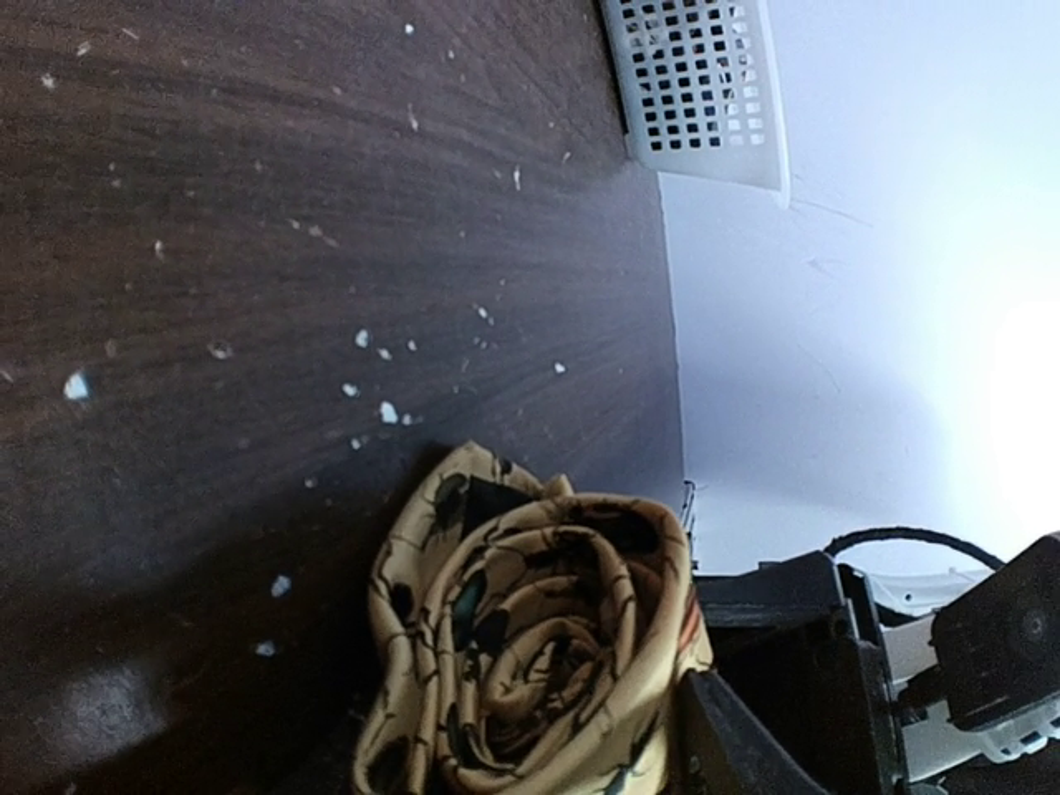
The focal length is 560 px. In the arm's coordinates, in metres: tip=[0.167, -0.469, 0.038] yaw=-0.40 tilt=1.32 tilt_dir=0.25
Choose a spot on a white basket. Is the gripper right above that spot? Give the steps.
White basket: at (693, 58)
Going straight down, the gripper lands at: (410, 678)
Offset right in the image ≈ 0.167 m
Offset up in the image ≈ 0.309 m
Image right, in the arm's axes = (cos(yaw), sin(yaw)) = (cos(-0.40), sin(-0.40)) = (0.921, -0.389)
Image up, in the arm's axes = (-sin(yaw), cos(yaw)) = (0.389, 0.921)
Move = offset right * image right + offset up * image up = 0.167 * (0.921, -0.389) + 0.309 * (0.389, 0.921) = (0.274, 0.220) m
New position = tip + move = (0.167, -0.469) + (0.274, 0.220) = (0.441, -0.249) m
Length of the move = sqrt(0.274^2 + 0.220^2) = 0.351 m
Lined up (within 0.02 m)? 0.351 >= 0.02, so no
